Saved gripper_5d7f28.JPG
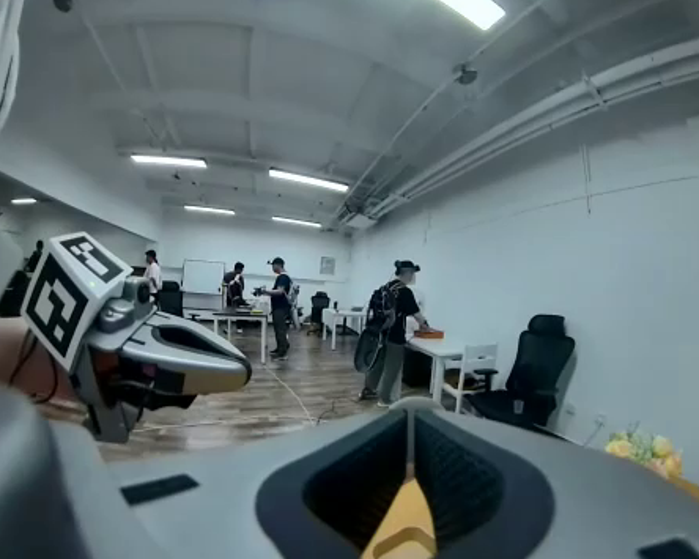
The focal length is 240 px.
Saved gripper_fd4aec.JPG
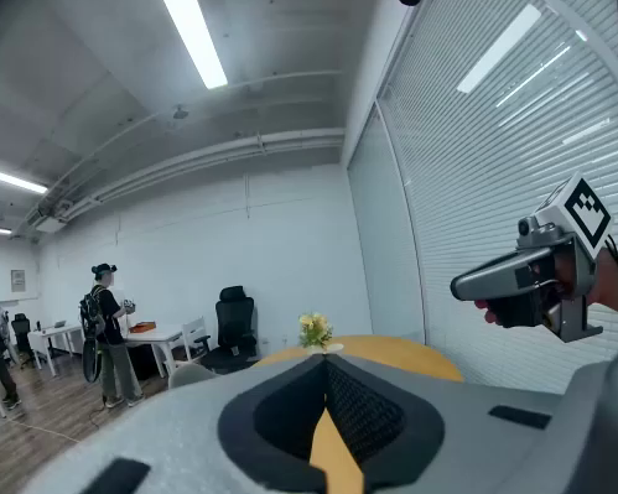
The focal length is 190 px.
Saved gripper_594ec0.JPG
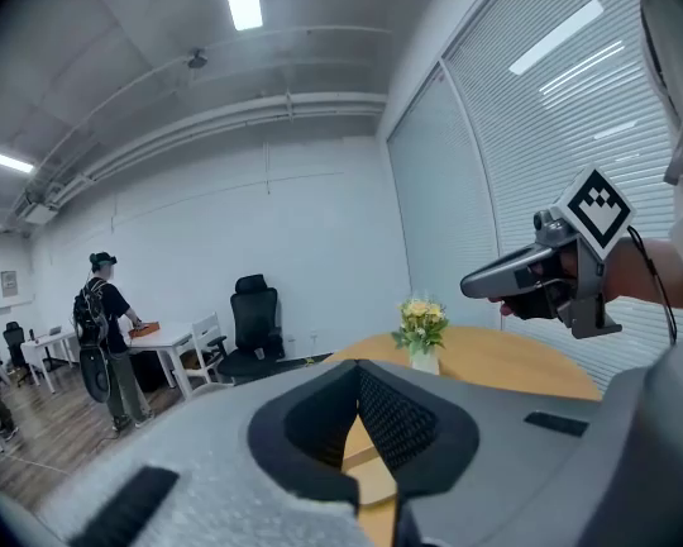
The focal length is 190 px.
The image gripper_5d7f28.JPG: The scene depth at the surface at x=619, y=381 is three feet.
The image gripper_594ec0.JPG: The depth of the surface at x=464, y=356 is two feet.
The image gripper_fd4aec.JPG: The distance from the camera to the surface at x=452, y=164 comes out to two feet.
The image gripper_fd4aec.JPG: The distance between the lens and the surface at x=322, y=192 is eight feet.
